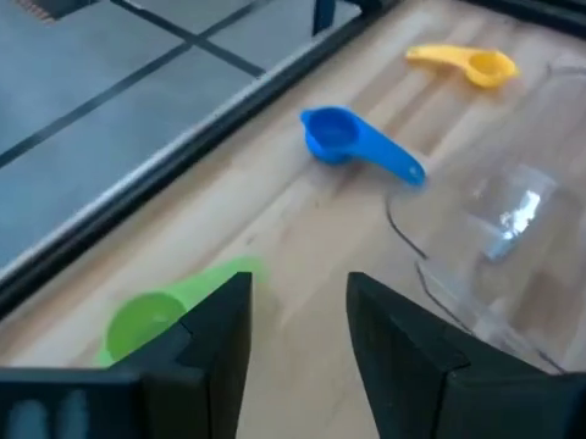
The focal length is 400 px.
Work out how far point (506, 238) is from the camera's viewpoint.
I'd estimate 37.7 centimeters.
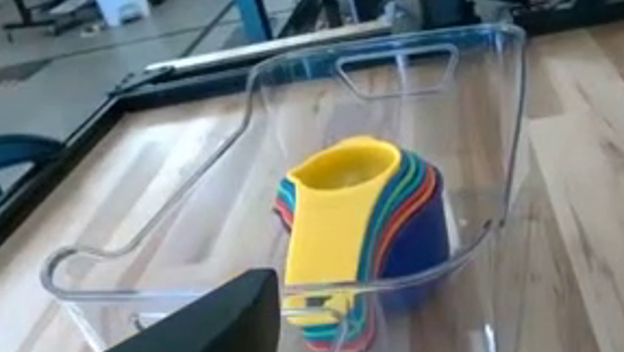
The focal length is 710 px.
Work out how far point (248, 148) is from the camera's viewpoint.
I'd estimate 62.9 centimeters.
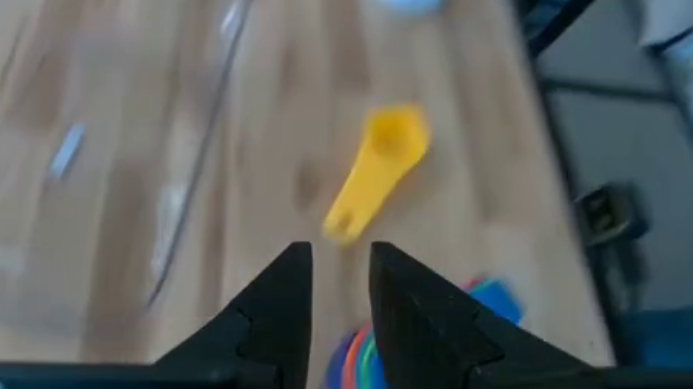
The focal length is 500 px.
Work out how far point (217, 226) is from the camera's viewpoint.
I'd estimate 36.7 centimeters.
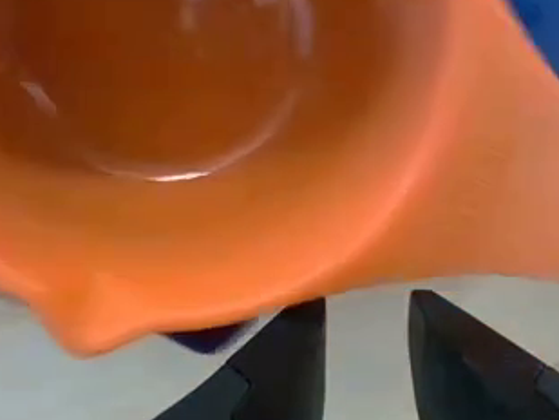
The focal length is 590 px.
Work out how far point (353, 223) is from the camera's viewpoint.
I'd estimate 9.0 centimeters.
